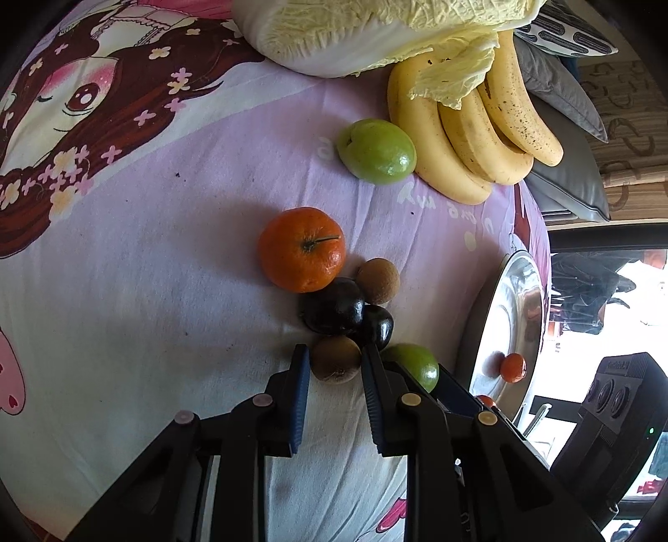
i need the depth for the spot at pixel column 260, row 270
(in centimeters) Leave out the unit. 11.4
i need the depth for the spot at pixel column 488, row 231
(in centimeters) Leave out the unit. 23.2
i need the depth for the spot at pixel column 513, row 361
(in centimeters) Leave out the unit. 24.6
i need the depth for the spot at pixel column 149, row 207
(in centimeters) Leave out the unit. 8.6
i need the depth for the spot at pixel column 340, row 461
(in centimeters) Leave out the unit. 13.6
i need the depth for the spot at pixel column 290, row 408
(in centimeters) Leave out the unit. 7.8
